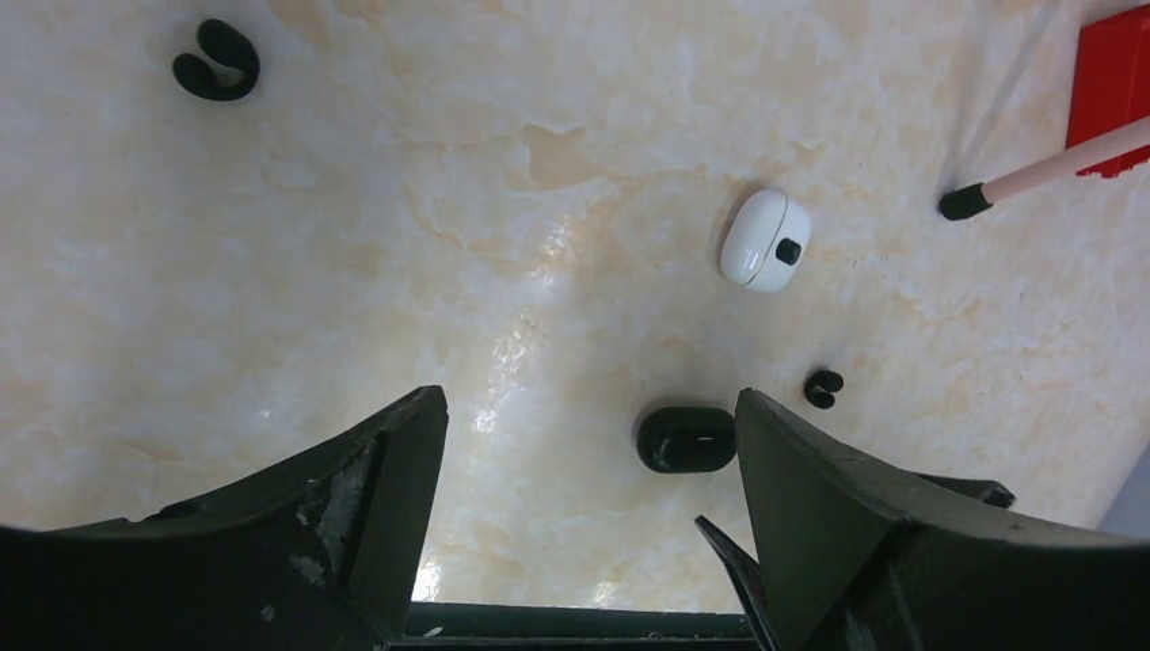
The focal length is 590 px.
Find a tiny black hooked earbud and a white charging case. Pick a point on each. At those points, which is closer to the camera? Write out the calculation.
Tiny black hooked earbud: pixel (225, 44), depth ≈ 19.7 cm
White charging case: pixel (768, 238), depth ≈ 30.3 cm
Comparison: 19.7 < 30.3
Answer: tiny black hooked earbud
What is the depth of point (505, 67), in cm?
24.6
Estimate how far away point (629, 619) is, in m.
0.392
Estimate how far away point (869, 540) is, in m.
0.074
